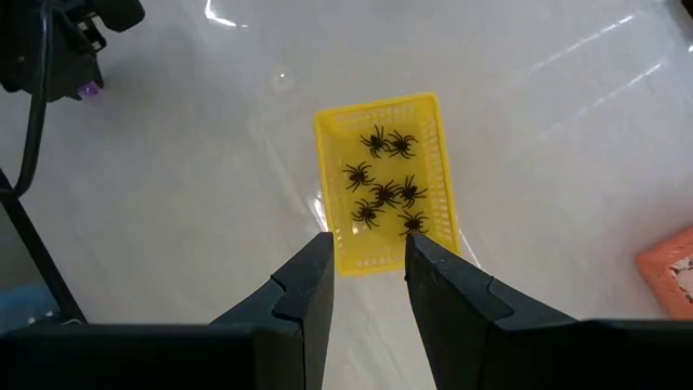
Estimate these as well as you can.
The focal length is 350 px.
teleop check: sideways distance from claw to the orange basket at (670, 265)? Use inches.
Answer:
11.7 in to the right
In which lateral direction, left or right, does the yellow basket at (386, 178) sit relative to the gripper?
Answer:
right
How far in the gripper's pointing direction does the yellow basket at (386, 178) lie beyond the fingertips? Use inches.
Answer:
~10.0 in
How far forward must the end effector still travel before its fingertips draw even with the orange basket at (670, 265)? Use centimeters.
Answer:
~18.8 cm
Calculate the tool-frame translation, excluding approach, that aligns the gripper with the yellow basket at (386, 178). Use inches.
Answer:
1.3 in to the right / 2.3 in down
